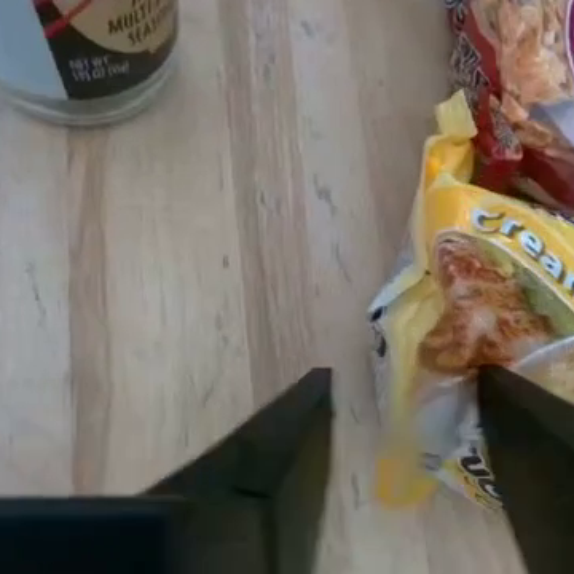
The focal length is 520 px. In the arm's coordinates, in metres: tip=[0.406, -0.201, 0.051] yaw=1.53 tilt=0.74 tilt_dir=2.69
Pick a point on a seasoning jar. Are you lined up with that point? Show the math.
Seasoning jar: at (74, 55)
Where the gripper would land if lowered vertically: (401, 382)
Offset right in the picture: about -0.076 m
Offset up in the picture: about 0.075 m
Picture right, in the arm's axes = (cos(yaw), sin(yaw)) = (cos(1.53), sin(1.53)) = (0.041, 0.999)
Picture up, in the arm's axes = (-sin(yaw), cos(yaw)) = (-0.999, 0.041)
Move = offset right * picture right + offset up * picture up = -0.076 * (0.041, 0.999) + 0.075 * (-0.999, 0.041) = (-0.078, -0.073) m
Goal = tip + move = (0.406, -0.201) + (-0.078, -0.073) = (0.328, -0.274) m
Length of the move = sqrt((-0.078)^2 + (-0.073)^2) = 0.107 m
Lined up (within 0.02 m)? 0.107 >= 0.02, so no
